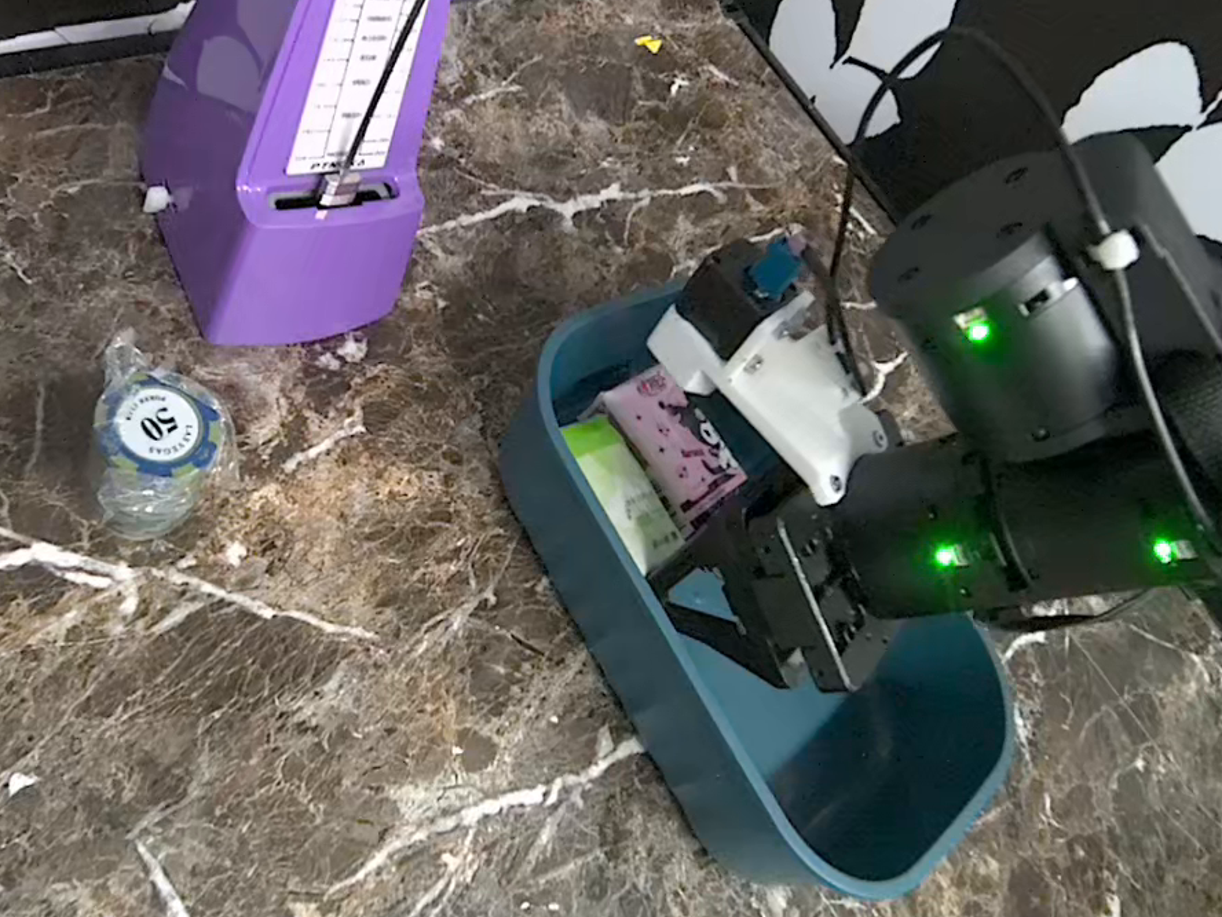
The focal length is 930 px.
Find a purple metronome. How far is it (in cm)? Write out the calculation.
Location: (288, 116)
Endpoints: (186, 22), (437, 59)
Apparent size = √((437 - 186)² + (59 - 22)²) = 254 px
True size ≈ 9.9 cm
Distance from the camera = focal length · true size / apparent size = 930 · 9.9 / 254 = 36.2 cm
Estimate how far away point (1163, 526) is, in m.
0.242
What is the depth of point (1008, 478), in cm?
26.8
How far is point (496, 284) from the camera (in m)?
0.479
